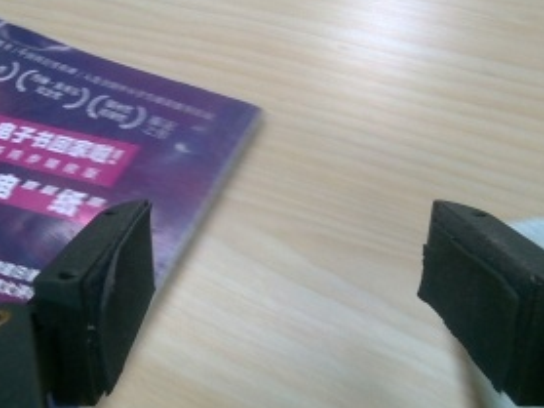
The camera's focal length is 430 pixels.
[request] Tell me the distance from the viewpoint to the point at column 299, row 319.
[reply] 15.1 cm
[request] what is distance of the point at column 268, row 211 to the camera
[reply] 17.3 cm
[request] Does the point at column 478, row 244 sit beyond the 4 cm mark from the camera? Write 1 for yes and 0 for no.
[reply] 1
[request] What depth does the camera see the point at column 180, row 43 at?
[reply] 22.8 cm
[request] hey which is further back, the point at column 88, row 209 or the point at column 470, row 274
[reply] the point at column 88, row 209
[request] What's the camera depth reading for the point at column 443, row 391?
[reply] 13.9 cm
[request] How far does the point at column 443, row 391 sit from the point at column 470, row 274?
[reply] 7.5 cm
